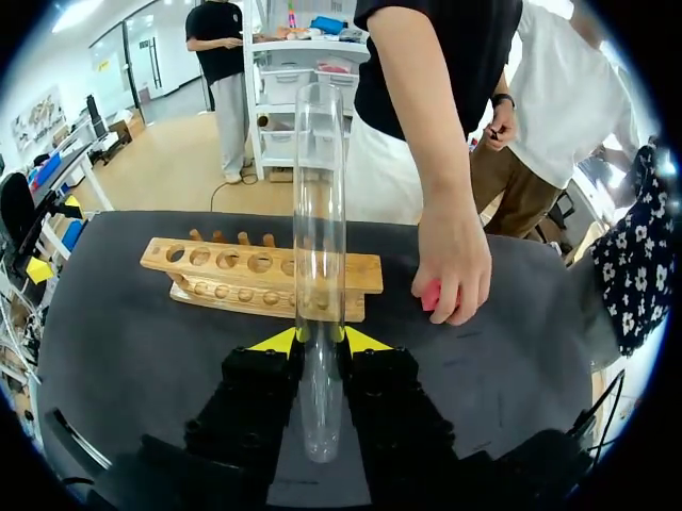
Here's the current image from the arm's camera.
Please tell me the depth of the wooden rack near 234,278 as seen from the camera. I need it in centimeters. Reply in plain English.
The distance from the camera to the wooden rack near 234,278 is 17.8cm.
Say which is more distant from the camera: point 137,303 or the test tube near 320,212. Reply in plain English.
Between point 137,303 and the test tube near 320,212, the more distant from the lens is point 137,303.
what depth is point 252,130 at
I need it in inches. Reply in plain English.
In this image, the depth of point 252,130 is roughly 49.3in.
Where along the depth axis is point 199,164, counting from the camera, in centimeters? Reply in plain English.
The distance between the lens and point 199,164 is 169.0cm.
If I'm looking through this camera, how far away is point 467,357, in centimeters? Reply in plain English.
Point 467,357 has a depth from the camera of 22.0cm.
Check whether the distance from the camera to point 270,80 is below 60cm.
no
